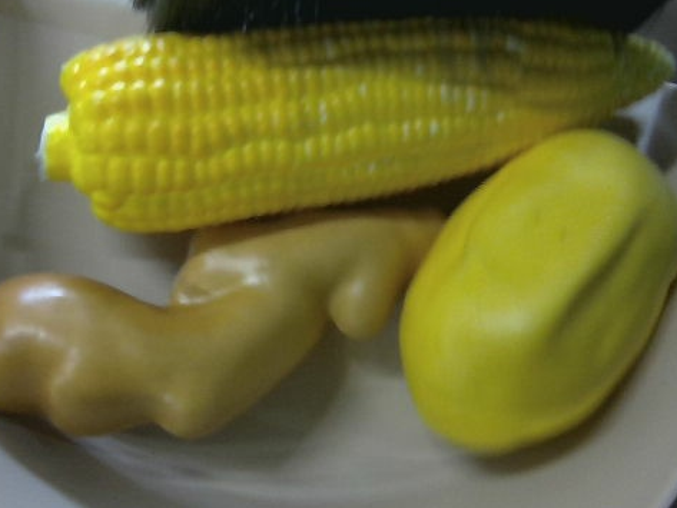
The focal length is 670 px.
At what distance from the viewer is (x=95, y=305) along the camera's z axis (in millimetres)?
158

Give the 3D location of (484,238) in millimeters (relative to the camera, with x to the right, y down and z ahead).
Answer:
(36, -4, 166)

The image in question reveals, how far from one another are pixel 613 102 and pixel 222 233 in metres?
0.114

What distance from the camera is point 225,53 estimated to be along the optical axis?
0.160 m

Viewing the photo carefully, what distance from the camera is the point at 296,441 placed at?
0.195 m

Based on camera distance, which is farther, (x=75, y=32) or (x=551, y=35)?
(x=75, y=32)

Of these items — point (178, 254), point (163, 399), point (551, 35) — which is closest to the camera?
point (163, 399)

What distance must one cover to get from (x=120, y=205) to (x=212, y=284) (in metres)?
0.030

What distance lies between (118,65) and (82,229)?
0.060 meters

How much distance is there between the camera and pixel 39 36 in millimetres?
202

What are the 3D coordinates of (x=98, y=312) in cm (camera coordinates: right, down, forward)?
(-5.8, 1.4, 15.7)

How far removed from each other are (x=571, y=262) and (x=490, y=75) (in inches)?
2.04

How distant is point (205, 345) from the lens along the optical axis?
159mm

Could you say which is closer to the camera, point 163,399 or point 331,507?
point 163,399

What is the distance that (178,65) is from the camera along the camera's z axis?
0.515 feet

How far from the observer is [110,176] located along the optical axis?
6.12 inches

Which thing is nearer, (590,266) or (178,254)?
(590,266)

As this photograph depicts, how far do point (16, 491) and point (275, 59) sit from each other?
12.1cm

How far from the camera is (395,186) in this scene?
17.6 centimetres

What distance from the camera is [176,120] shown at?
0.156 meters

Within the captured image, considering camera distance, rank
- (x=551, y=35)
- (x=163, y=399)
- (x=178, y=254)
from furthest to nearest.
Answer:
(x=178, y=254) → (x=551, y=35) → (x=163, y=399)

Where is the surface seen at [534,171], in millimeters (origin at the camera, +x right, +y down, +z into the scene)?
(50, -21, 173)

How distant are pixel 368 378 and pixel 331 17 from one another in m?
0.104
